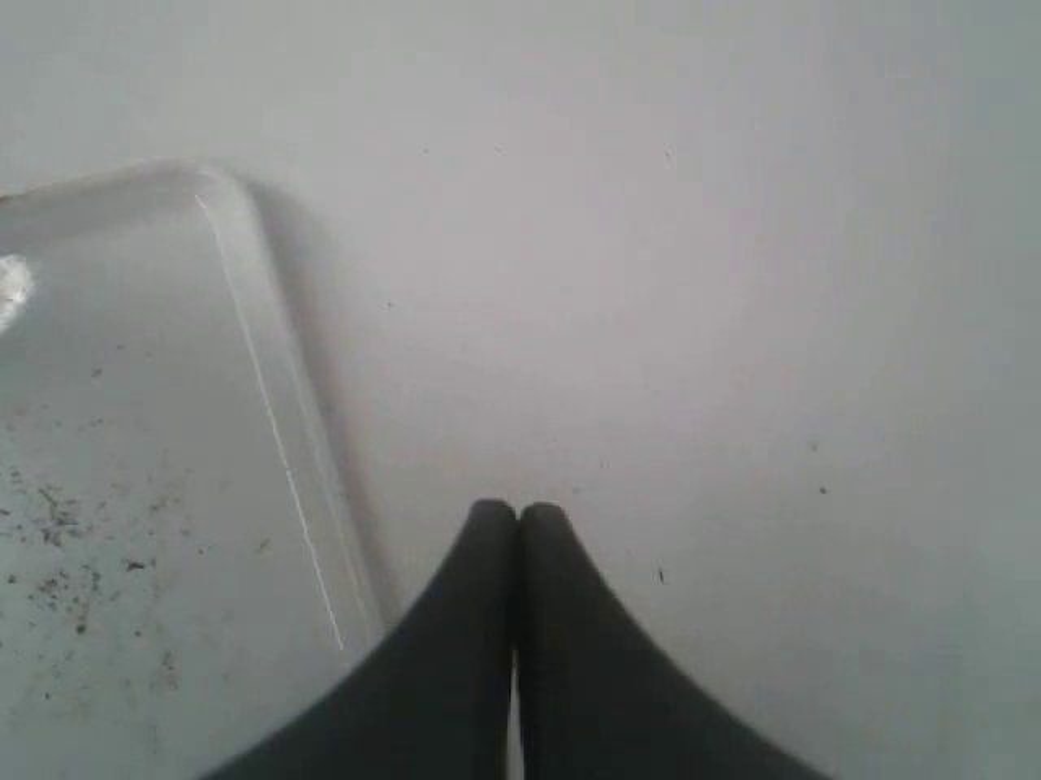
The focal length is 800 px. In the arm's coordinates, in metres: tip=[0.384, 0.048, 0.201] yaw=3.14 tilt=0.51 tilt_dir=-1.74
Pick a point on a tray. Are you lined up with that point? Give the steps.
Tray: pixel (186, 597)
Going straight down, the gripper lands at: (459, 509)
Gap right in the image ≈ -0.097 m
Gap up in the image ≈ -0.031 m
Image right, in the arm's axes = (cos(yaw), sin(yaw)) = (cos(3.14), sin(3.14)) = (-1.000, 0.002)
Image up, in the arm's axes = (-sin(yaw), cos(yaw)) = (-0.002, -1.000)
Move = gap right * image right + gap up * image up = -0.097 * (-1.000, 0.002) + (-0.031) * (-0.002, -1.000) = (0.097, 0.031) m
New position = tip + move = (0.384, 0.048) + (0.097, 0.031) = (0.481, 0.079) m
Distance to move = sqrt(0.097^2 + 0.031^2) = 0.102 m
Lined up (within 0.02 m)? 0.102 >= 0.02, so no
